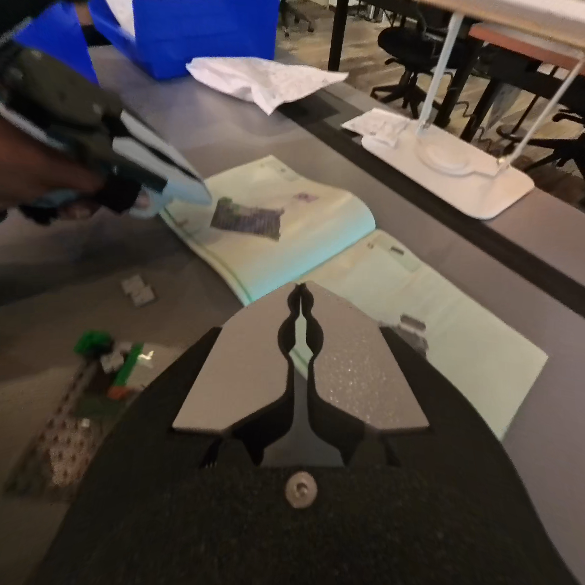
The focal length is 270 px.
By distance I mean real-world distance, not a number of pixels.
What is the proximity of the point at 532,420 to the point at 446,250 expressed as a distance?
176mm

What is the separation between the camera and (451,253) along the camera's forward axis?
293 millimetres

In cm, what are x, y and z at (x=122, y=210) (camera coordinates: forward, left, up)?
(22.9, 14.0, 6.6)

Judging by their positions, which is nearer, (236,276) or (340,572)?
(340,572)

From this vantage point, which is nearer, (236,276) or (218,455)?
(218,455)

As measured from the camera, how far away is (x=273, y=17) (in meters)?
0.546

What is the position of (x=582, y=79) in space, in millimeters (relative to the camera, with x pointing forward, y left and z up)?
(1068, -1161, 846)

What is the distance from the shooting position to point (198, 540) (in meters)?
0.042

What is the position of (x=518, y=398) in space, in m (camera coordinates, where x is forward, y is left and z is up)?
(0.201, -0.177, -0.084)

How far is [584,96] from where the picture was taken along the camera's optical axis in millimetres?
1055

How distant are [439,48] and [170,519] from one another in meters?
1.916

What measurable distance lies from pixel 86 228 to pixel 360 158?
356 mm

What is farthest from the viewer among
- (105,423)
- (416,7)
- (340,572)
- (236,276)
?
(416,7)

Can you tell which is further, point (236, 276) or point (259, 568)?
point (236, 276)

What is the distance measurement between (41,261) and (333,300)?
0.939 feet

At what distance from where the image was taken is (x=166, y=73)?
0.502m

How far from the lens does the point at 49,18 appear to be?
35.6 cm

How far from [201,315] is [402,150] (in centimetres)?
38.6

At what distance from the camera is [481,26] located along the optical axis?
1146 mm

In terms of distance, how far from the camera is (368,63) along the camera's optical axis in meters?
2.892

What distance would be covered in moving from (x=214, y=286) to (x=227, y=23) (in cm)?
54.4

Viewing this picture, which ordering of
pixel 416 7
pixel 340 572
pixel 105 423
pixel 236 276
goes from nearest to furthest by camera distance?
pixel 340 572, pixel 105 423, pixel 236 276, pixel 416 7

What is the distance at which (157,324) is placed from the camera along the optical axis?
8.83 inches
